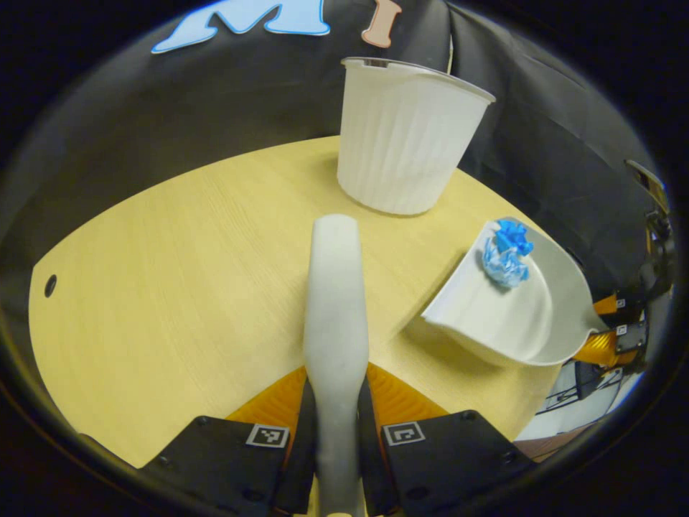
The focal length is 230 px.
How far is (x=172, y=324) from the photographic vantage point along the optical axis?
0.18 metres

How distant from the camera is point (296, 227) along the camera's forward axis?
29.8cm

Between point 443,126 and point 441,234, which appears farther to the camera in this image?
point 441,234

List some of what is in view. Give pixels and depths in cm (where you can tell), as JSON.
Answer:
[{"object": "bin", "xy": [405, 136], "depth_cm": 23.6}, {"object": "paper balls", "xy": [506, 255]}, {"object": "wooden table", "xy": [161, 287], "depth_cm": 20.9}, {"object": "pale broom handle", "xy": [335, 287], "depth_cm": 13.0}, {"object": "dustpan", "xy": [520, 316]}]

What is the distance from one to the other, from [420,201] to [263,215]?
23.5 cm

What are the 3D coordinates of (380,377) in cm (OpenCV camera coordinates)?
(2.2, 8.0, 11.9)

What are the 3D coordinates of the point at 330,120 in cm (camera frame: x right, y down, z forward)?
(-3.0, -38.8, 47.5)

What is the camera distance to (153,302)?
194 millimetres

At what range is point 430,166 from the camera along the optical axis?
26.9cm

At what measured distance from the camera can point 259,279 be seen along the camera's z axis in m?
0.24

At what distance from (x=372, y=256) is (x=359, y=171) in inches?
5.62

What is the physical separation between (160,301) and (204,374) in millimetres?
111

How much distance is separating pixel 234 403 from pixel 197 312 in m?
0.11

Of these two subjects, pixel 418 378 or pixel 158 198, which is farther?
pixel 158 198

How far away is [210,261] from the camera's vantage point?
244mm

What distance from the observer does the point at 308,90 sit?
367 mm

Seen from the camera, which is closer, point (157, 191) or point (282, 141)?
point (157, 191)

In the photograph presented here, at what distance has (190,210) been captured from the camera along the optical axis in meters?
0.29
